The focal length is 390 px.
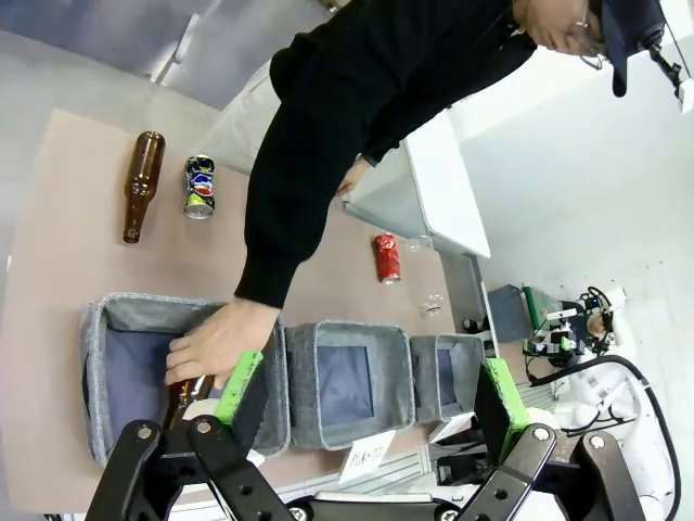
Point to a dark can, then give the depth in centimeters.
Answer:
(197,188), 60.4 centimeters

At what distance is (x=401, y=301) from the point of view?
39.73 inches

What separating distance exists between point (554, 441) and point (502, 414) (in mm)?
20

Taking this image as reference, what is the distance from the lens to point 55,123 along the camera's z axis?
0.482 metres

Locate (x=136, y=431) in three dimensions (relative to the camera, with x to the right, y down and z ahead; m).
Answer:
(-0.058, 0.040, 0.087)

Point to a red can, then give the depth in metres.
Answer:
(387, 257), 0.946 metres

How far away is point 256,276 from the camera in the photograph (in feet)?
1.535

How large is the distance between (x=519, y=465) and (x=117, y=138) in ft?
2.393

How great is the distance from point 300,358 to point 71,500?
415 millimetres

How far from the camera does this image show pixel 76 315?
44.4cm

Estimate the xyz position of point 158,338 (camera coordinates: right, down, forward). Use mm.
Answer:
(-289, 85, 524)

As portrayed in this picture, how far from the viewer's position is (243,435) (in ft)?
0.351

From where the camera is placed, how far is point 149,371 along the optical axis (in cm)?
49.6

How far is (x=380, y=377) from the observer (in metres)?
0.818

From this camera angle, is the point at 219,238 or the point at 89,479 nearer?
the point at 89,479

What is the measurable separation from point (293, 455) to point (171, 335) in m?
0.288

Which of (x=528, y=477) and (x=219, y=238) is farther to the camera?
(x=219, y=238)

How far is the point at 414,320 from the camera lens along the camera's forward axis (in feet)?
3.352

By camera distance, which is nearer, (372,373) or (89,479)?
(89,479)
